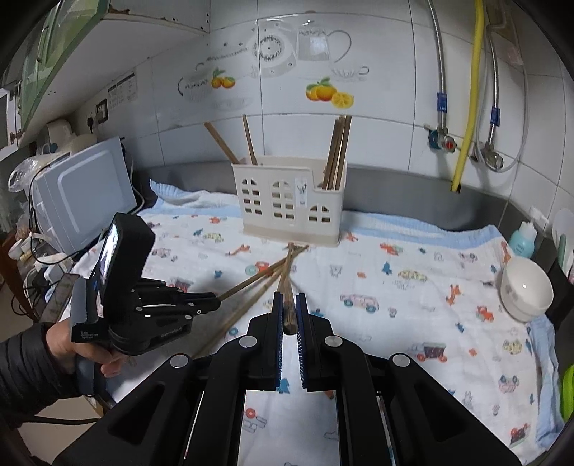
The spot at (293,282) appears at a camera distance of 13 inches.
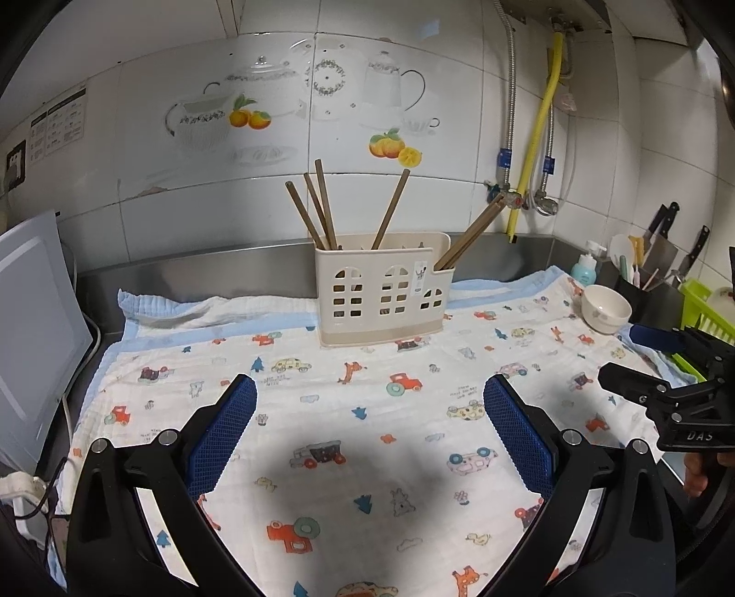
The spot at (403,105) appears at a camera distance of 16 inches.
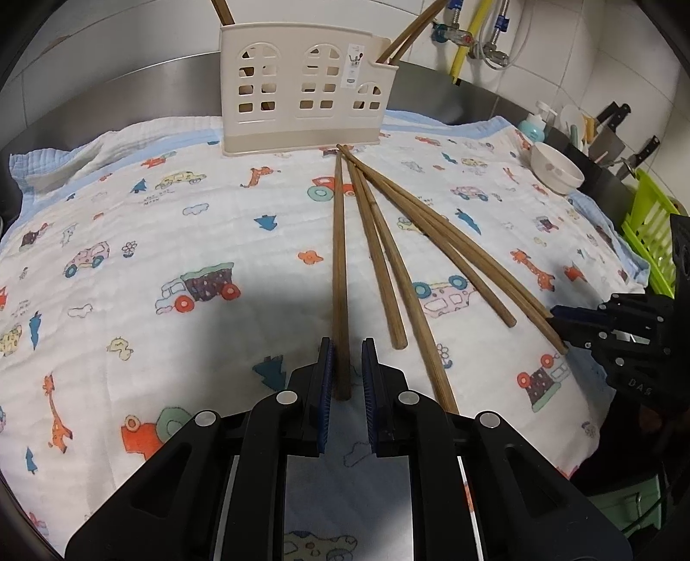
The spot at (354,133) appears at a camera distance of 11 inches.
